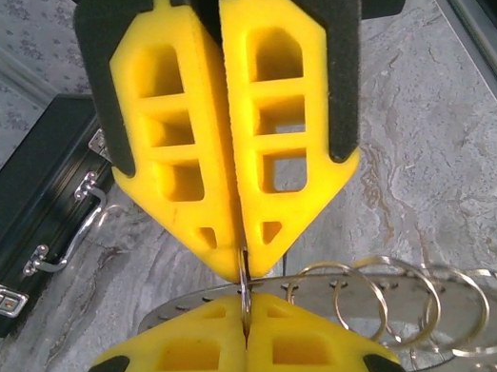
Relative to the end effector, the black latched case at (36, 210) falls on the left.
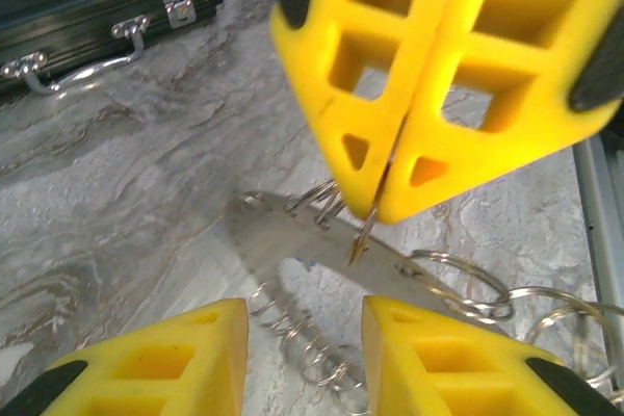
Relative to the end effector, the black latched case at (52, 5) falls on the left.
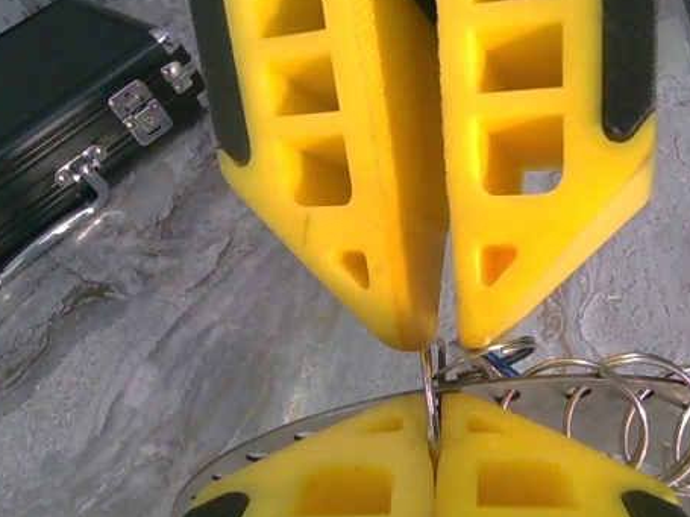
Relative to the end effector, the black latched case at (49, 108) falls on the left.
